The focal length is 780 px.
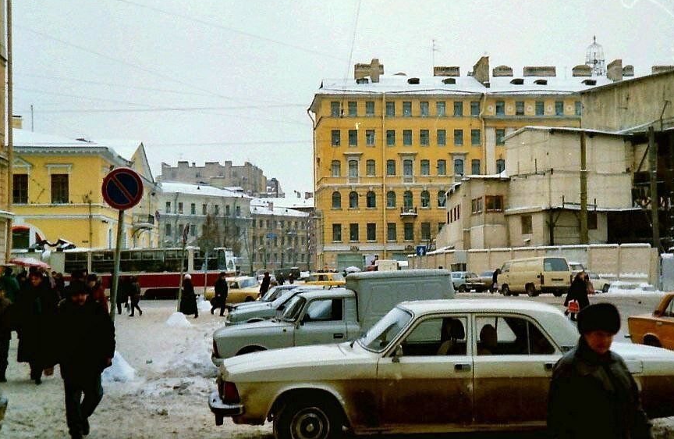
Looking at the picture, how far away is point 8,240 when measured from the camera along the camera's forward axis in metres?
35.4

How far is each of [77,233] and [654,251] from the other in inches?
1549

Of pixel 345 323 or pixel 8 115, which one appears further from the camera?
pixel 8 115

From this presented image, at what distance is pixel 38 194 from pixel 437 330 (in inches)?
2124

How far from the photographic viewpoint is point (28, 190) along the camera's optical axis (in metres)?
57.3

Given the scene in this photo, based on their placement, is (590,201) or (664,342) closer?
(664,342)

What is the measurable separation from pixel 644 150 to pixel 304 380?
54.4 m

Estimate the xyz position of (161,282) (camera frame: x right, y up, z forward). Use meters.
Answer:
(-11.38, -4.09, 51.40)

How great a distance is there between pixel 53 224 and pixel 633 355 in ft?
178

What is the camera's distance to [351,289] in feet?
44.2

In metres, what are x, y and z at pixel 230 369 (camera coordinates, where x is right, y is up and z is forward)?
(-1.08, -1.52, 7.95)

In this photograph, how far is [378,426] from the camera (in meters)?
7.62

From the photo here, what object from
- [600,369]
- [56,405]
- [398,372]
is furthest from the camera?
[56,405]

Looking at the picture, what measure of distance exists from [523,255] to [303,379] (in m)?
46.3

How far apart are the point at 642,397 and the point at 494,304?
173cm

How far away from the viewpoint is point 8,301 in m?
13.0

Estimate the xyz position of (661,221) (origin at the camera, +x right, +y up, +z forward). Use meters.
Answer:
(23.58, -0.13, 55.46)

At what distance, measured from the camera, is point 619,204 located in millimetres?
56065

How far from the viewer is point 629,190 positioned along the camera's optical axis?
2217 inches

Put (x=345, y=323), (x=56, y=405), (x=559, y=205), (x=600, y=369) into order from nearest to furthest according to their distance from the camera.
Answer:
(x=600, y=369) < (x=56, y=405) < (x=345, y=323) < (x=559, y=205)

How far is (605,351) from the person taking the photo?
3951 millimetres

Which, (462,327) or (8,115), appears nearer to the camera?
(462,327)

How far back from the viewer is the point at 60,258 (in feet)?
172
